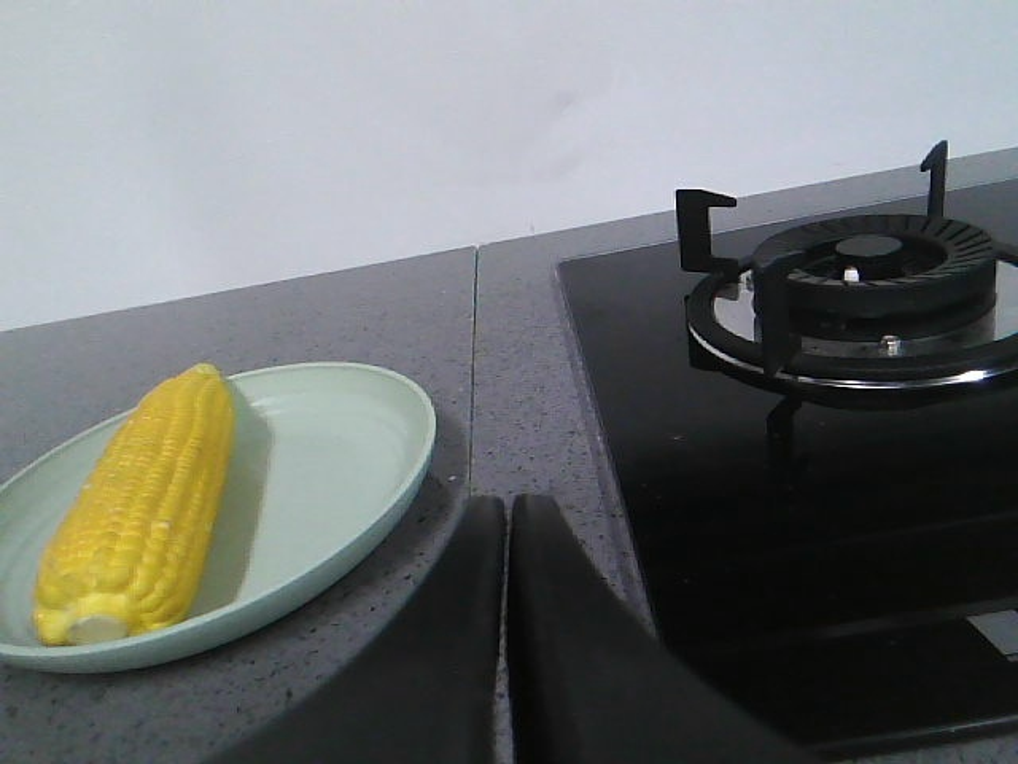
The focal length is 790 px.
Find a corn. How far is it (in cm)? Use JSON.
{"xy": [121, 564], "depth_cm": 25.3}
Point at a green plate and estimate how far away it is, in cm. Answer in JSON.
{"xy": [334, 441], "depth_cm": 36.8}
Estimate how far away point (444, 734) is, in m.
0.061
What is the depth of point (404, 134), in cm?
61.8
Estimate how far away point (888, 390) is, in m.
0.335
